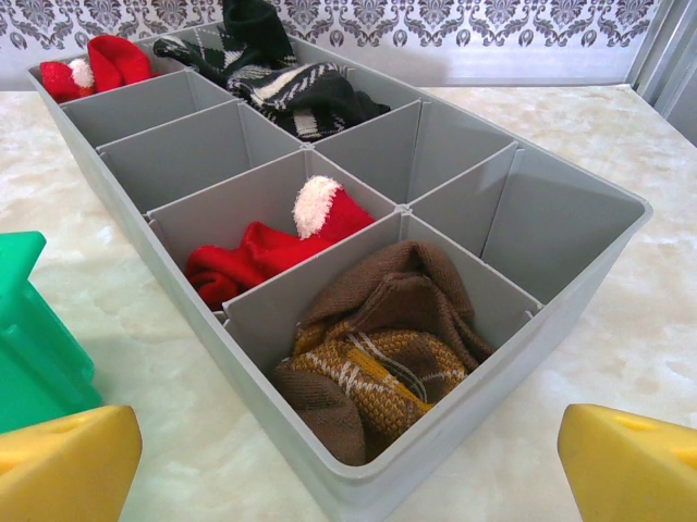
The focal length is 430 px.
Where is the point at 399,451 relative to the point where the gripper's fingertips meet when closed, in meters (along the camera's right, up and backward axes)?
(0.011, -0.008, -0.006)

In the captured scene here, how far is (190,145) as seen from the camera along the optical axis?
22.0 cm

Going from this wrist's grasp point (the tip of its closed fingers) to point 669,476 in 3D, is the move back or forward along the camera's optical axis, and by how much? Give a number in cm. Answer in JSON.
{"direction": "back", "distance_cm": 2.9}

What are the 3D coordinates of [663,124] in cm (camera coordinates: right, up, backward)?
(27.5, 12.3, -37.0)

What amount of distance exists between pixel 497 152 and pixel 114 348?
0.205 meters

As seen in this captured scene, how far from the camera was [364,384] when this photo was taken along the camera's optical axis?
0.139m

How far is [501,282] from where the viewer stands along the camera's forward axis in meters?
0.145

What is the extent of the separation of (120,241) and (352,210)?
0.175 meters

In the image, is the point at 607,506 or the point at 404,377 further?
the point at 404,377

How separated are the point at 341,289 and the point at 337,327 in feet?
0.047

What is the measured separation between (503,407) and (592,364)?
0.176 ft

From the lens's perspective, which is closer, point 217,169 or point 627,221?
point 627,221

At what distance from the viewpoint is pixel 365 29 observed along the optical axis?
397 millimetres

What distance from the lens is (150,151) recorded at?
210 millimetres

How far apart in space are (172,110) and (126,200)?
12.5 cm

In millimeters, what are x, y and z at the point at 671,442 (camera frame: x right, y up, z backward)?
(55, -30, -72)

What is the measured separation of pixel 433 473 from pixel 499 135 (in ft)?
0.507

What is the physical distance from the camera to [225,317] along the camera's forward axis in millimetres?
133

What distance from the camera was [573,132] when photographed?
361 millimetres

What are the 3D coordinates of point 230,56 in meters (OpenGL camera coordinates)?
(-0.080, 0.142, -0.288)

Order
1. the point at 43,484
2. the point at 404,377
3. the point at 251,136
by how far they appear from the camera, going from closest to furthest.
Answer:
the point at 43,484
the point at 404,377
the point at 251,136

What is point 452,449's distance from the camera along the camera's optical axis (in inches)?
6.74

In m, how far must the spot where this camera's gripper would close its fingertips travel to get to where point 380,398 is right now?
0.045

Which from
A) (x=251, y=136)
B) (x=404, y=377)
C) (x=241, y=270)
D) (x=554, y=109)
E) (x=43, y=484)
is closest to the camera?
(x=43, y=484)

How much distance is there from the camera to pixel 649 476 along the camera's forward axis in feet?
0.225

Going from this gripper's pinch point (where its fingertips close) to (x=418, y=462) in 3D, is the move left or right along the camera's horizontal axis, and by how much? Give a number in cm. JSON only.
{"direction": "right", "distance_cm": 2.1}
